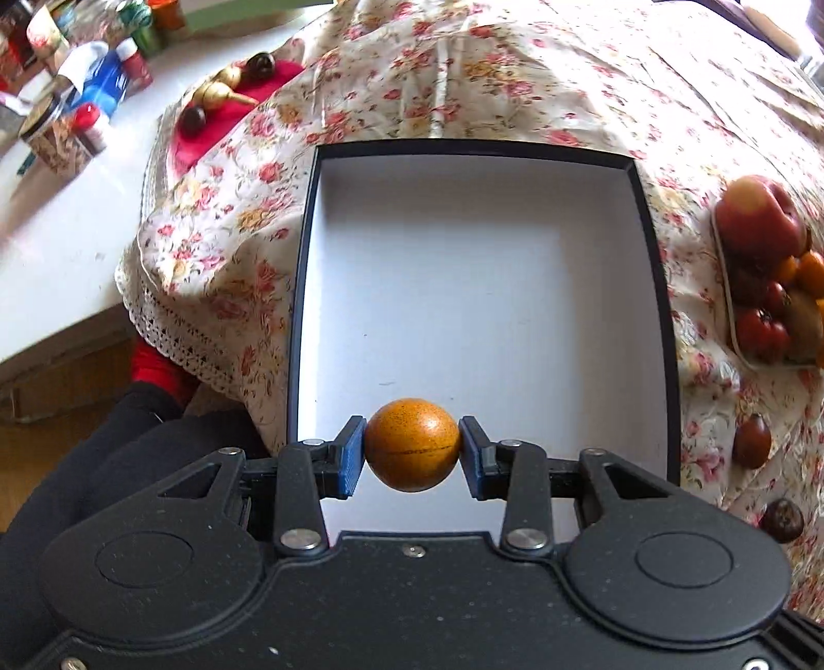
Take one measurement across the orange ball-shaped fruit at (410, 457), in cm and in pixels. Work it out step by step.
Real size ≈ 3.2 cm
Opposite edges: (408, 492), (416, 398)
Size in pixels = √((416 − 408)² + (492 − 398)²) = 94 px
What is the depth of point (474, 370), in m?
0.223
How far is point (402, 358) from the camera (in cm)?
22.6
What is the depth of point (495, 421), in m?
0.216
